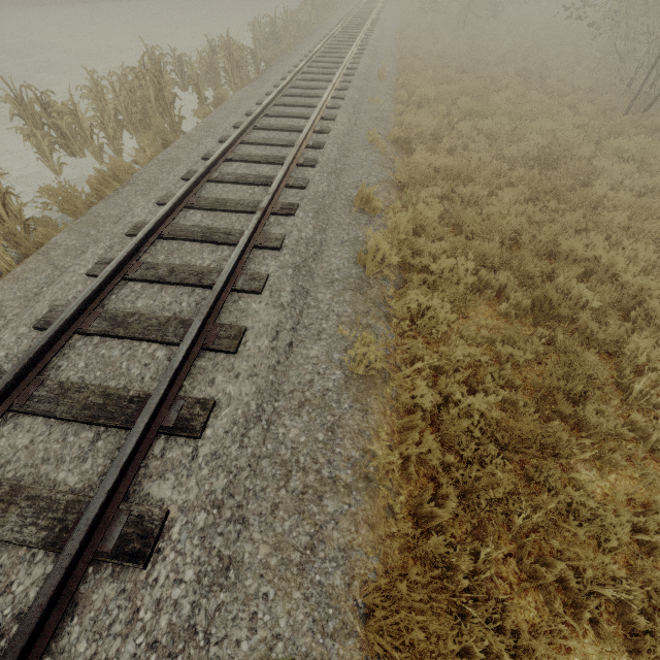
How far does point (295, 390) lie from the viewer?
11.8 feet

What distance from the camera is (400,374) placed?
393 centimetres

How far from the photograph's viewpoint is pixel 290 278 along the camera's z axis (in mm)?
4625

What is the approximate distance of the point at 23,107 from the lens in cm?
840

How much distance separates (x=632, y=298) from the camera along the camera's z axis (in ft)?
16.6

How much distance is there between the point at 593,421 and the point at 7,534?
550 cm

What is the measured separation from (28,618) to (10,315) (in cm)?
378

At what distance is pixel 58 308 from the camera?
4102mm

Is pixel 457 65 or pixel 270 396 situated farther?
pixel 457 65

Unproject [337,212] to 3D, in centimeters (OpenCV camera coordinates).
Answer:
(14, -214, 604)

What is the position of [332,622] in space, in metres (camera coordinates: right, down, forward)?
(0.02, 2.10, 2.37)

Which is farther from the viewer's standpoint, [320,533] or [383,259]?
[383,259]

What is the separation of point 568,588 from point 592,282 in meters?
4.26

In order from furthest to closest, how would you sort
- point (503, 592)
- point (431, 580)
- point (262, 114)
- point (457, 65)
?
point (457, 65) > point (262, 114) > point (503, 592) > point (431, 580)

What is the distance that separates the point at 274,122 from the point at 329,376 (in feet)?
26.4

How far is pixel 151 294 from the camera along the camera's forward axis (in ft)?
14.3

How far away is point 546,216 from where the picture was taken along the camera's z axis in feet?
21.5

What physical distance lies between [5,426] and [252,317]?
2.57 metres

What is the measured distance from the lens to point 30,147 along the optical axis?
9.87 m

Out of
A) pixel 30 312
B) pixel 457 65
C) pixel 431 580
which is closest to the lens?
pixel 431 580

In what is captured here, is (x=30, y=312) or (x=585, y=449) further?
(x=30, y=312)
